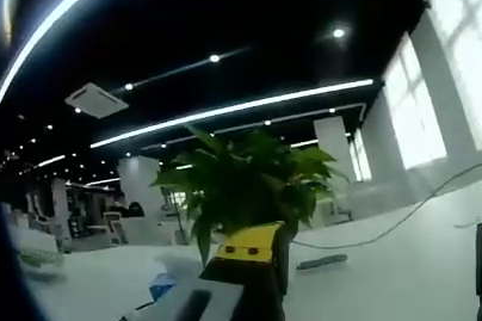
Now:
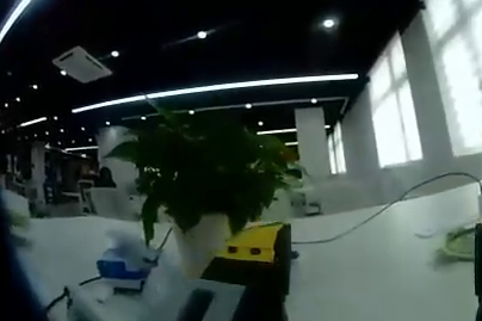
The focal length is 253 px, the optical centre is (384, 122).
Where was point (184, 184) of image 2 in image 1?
[231, 203]
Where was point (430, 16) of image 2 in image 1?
[436, 14]
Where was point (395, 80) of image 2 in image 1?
[411, 81]
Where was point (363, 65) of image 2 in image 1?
[376, 69]
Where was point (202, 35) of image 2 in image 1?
[214, 58]
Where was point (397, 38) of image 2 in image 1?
[407, 40]
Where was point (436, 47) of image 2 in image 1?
[446, 44]
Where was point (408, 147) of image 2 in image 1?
[431, 145]
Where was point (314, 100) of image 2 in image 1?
[332, 110]
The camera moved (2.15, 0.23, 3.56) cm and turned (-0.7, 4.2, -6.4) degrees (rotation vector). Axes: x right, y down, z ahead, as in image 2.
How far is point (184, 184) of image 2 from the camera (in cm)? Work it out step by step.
Match in image 1: (231, 203)
Lens distortion: too large to triangulate
Estimated depth ≈ 27.7 cm
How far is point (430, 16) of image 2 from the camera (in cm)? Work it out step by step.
Match in image 1: (436, 14)
Lens distortion: too large to triangulate
Estimated depth ≈ 258.0 cm
